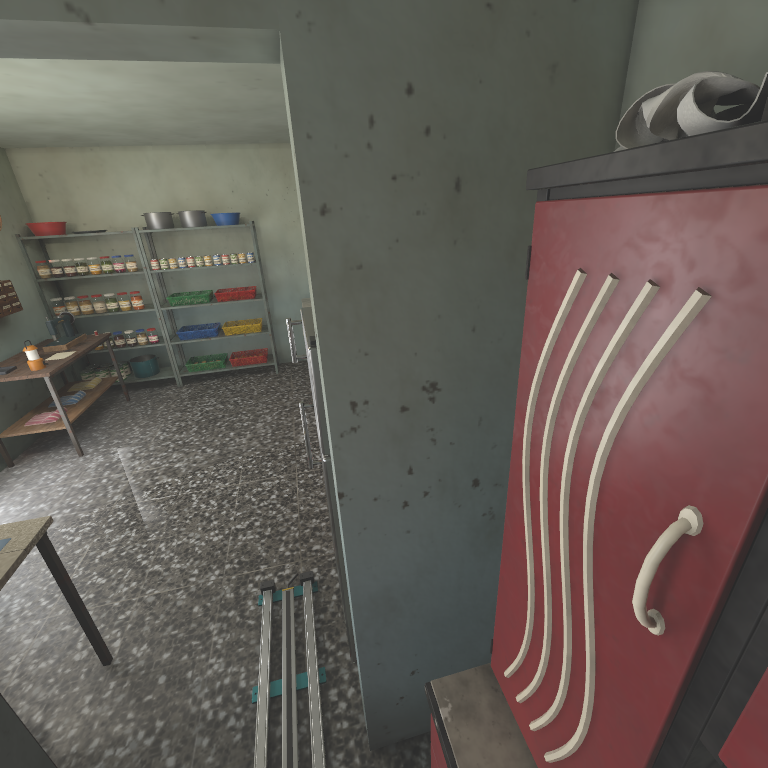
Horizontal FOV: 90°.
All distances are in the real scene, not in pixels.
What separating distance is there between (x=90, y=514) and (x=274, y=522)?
131.2 cm

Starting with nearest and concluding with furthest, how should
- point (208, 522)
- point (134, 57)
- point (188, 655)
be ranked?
point (134, 57), point (188, 655), point (208, 522)

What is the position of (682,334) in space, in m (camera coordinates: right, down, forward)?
(0.260, -0.043, 0.336)

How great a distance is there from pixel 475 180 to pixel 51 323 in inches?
165.58

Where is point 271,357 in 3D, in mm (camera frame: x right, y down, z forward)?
(-1459, -344, 4990)

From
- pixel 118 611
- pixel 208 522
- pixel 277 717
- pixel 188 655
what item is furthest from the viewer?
pixel 208 522

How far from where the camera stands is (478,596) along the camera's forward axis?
1.196 meters

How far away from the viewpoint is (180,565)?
2.195 meters

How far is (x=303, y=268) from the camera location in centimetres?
481.2

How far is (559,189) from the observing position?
48.5 cm

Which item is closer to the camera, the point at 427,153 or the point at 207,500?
the point at 427,153

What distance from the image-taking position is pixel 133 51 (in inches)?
24.30

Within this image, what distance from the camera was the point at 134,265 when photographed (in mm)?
4070

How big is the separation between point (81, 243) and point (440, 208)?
4.991 m

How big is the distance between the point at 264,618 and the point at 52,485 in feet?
7.529

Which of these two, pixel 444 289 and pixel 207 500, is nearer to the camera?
pixel 444 289

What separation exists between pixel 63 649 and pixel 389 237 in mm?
2378

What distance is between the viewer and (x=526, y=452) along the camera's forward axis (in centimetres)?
60.4

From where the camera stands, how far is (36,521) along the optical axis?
1422 millimetres

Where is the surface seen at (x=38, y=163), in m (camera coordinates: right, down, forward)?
(-3.456, -2.206, 3.850)

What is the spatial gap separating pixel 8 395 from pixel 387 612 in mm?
4011

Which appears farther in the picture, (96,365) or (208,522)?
(96,365)

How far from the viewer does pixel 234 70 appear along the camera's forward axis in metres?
2.155
